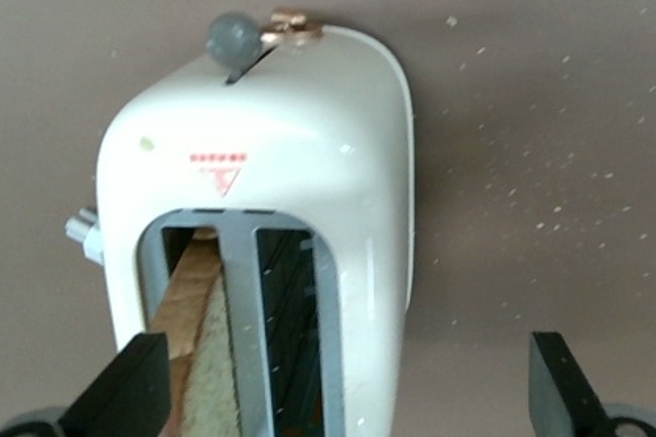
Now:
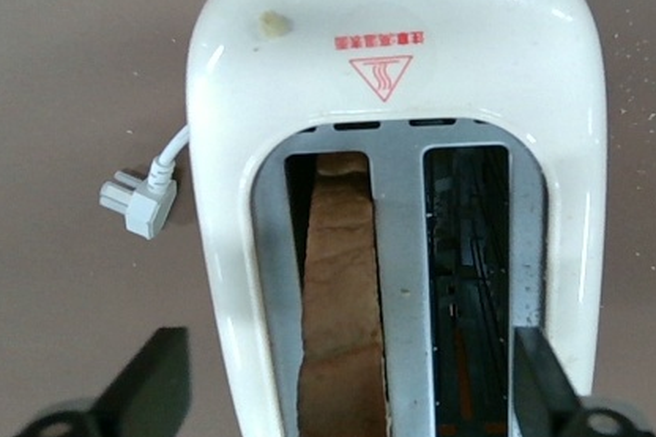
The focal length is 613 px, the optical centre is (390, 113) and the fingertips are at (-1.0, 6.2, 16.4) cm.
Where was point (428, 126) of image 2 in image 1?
[255, 214]
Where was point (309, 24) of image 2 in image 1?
[171, 145]
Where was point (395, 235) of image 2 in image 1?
[237, 286]
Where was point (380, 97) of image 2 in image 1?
[220, 193]
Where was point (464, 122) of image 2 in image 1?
[279, 213]
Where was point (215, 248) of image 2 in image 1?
[113, 287]
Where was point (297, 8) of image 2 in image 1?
[164, 134]
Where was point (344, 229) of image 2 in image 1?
[192, 281]
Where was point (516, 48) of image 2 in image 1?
[309, 167]
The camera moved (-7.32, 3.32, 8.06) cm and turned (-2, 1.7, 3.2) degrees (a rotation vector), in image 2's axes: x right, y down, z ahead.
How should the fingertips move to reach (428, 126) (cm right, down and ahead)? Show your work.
In image 1: (255, 214)
Lens distortion: small
Without the rotation = (255, 214) rotated by (2, -1.7, -3.2) degrees = (242, 201)
Parallax in x = 242 - 428 = -186 px
Pixels from centre = 242 - 390 = -148 px
Depth = (focal length * move right - pixels from centre * move ahead) / parallax = (613 * (-7.32) - (-148) * 8.06) / (-186) = (-4487.16 - (-1192.88)) / (-186) = -3294.28 / (-186) = 17.7 cm
Right of the camera = (x - centre x) * depth / focal length = (428 - 390) * 17.7 / 613 = 1.1 cm
Down from the camera = (y - centre y) * depth / focal length = (126 - 113) * 17.7 / 613 = 0.4 cm
From the fingertips = (right, down, depth) - fingertips = (1.1, 0.4, 17.7) - (-1.0, 6.2, 16.4) = (2.1, -5.8, 1.3) cm
If I closed now, would that point be between the fingertips? no
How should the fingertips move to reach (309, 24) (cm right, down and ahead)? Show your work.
In image 1: (171, 145)
Lens distortion: small
Without the rotation = (171, 145) rotated by (2, -1.7, -3.2) degrees = (152, 137)
Parallax in x = 152 - 309 = -157 px
Pixels from centre = 152 - 390 = -238 px
Depth = (focal length * move right - pixels from centre * move ahead) / parallax = (613 * (-7.32) - (-238) * 8.06) / (-157) = (-4487.16 - (-1918.28)) / (-157) = -2568.88 / (-157) = 16.4 cm
Right of the camera = (x - centre x) * depth / focal length = (309 - 390) * 16.4 / 613 = -2.2 cm
Down from the camera = (y - centre y) * depth / focal length = (24 - 113) * 16.4 / 613 = -2.4 cm
From the fingertips = (right, down, depth) - fingertips = (-2.2, -2.4, 16.4) - (-1.0, 6.2, 16.4) = (-1.2, -8.6, 0.0) cm
If I closed now, would that point be between the fingertips? no
